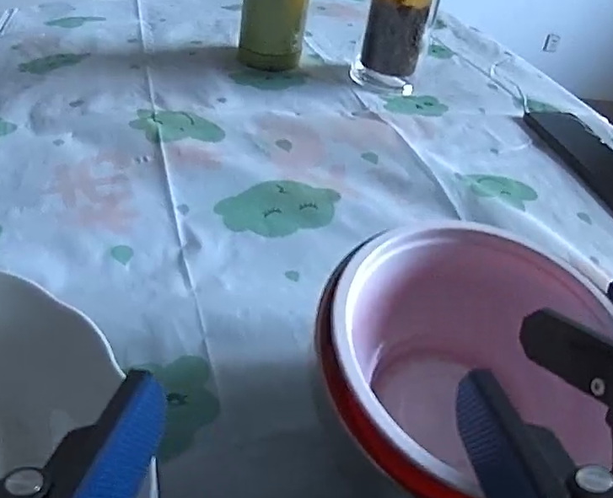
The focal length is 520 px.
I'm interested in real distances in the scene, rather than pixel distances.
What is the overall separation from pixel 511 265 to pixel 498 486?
11.9 cm

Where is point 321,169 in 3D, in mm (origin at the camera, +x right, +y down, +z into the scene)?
(10, -50, 326)

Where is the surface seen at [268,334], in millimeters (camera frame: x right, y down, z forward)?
(-17, 37, 224)

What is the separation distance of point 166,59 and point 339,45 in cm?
18.4

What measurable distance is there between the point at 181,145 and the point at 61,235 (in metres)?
0.10

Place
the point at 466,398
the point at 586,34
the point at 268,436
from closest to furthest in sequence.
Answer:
1. the point at 466,398
2. the point at 268,436
3. the point at 586,34

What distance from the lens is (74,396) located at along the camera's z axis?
0.497 ft

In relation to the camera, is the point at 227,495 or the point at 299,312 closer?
the point at 227,495

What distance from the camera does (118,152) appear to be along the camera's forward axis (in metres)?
0.31

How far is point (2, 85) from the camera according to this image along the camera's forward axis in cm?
36.8

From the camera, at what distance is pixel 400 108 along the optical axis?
0.41 metres

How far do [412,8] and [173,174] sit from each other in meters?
0.25

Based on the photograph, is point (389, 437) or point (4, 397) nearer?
point (389, 437)

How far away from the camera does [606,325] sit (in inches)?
6.64

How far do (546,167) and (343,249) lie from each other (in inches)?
8.52

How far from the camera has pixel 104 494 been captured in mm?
79

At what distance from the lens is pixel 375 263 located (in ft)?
0.57

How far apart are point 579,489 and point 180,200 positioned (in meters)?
0.25

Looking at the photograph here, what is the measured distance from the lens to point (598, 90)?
2485mm

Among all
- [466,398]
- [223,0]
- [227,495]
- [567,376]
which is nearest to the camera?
[466,398]

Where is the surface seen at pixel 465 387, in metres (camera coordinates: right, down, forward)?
(0.036, 0.031, 0.110)

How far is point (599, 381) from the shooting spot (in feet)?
0.44

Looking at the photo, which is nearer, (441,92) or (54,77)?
(54,77)
